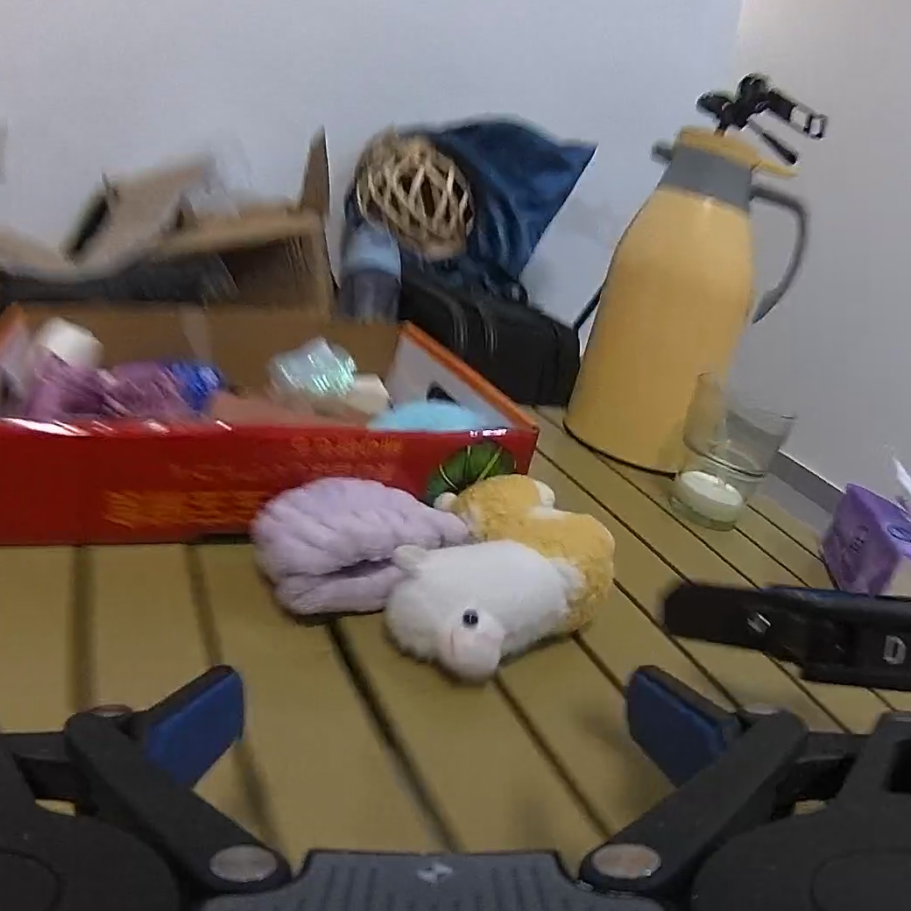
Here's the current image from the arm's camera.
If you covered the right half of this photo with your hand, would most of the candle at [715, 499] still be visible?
No
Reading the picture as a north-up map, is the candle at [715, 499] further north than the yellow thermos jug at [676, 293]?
No
